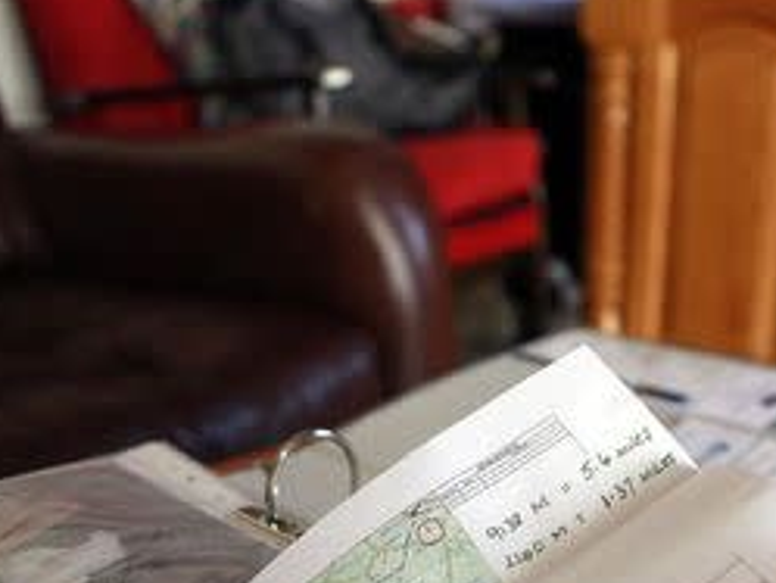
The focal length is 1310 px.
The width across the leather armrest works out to 0.7 feet.
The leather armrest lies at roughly 5.5 feet from the camera.
